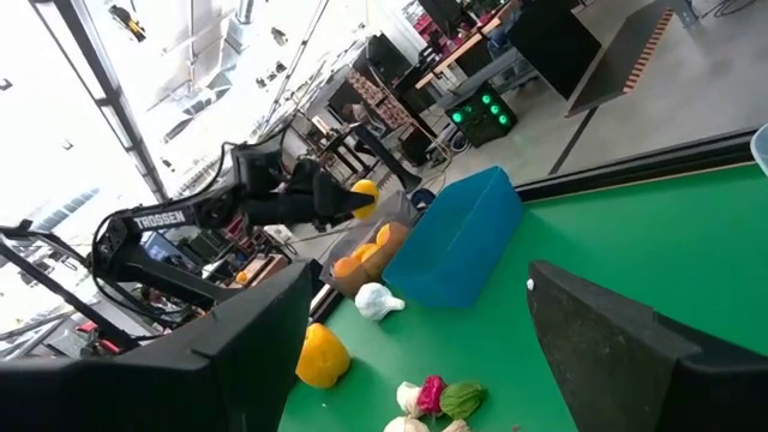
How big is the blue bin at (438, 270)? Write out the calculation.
Real size ≈ 19.3 cm
Edge pixels: (418, 302), (506, 176)
Apparent size = √((506 − 418)² + (302 − 176)²) = 154 px
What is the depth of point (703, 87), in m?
1.852
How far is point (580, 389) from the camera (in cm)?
8.1
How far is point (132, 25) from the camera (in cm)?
303.8
